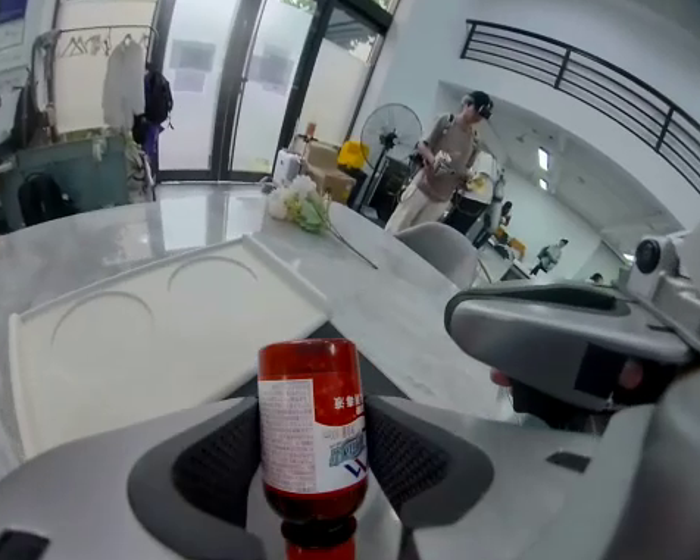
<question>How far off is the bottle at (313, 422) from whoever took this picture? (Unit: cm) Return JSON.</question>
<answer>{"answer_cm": 7.1}</answer>
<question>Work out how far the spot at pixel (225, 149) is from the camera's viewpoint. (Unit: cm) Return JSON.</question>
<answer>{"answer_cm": 207.4}</answer>
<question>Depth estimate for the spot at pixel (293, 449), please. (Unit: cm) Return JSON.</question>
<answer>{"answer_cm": 6.9}</answer>
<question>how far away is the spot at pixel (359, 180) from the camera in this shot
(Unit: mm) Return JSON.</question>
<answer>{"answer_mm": 3011}</answer>
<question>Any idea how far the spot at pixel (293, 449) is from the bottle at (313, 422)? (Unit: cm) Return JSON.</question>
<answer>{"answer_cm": 1.4}</answer>
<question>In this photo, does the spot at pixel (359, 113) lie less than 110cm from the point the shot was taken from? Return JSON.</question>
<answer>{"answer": false}</answer>
